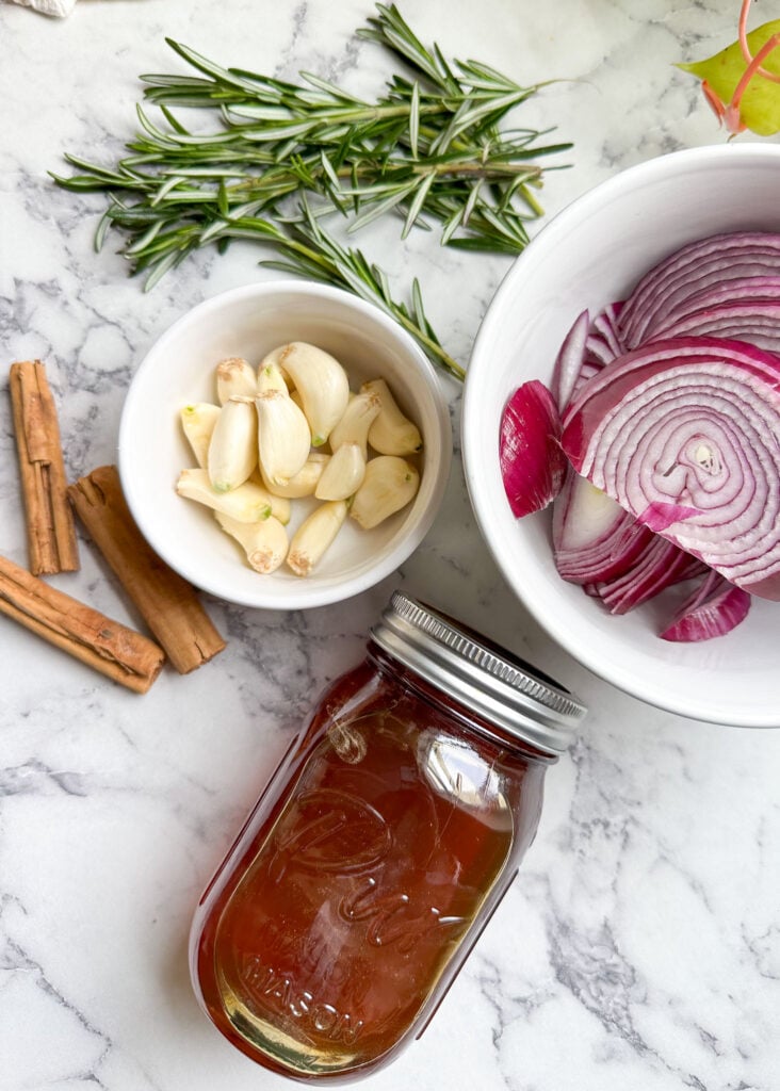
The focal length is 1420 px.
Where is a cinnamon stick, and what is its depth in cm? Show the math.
Location: (42, 471)
Edge pixels: (27, 360), (57, 570)
Size in pixels = sqrt((57 - 27)^2 + (570 - 360)^2) = 212 px
Real size: about 7.7 cm
Distance = focal length * real size / size in pixels = 1420 * 7.7 / 212 = 51.6 cm
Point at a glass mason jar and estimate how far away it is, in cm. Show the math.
Location: (376, 848)
Edge pixels: (259, 1060), (491, 645)
Size in pixels = sqrt((491 - 259)^2 + (1060 - 645)^2) = 475 px
Real size: about 15.8 cm
Distance = focal length * real size / size in pixels = 1420 * 15.8 / 475 = 47.2 cm
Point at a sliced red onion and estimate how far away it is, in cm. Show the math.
Location: (532, 449)
Edge pixels: (529, 514), (533, 378)
Size in pixels = sqrt((533 - 529)^2 + (514 - 378)^2) = 136 px
Real size: about 4.4 cm
Distance = focal length * real size / size in pixels = 1420 * 4.4 / 136 = 45.9 cm
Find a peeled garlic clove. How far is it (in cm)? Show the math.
Location: (314, 384)
Edge pixels: (293, 342), (334, 426)
Size in pixels = sqrt((334 - 293)^2 + (426 - 342)^2) = 93 px
Real size: about 3.3 cm
Distance = focal length * real size / size in pixels = 1420 * 3.3 / 93 = 50.4 cm
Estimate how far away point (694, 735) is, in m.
0.525
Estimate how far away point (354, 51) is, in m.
0.520
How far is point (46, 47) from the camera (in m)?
0.516
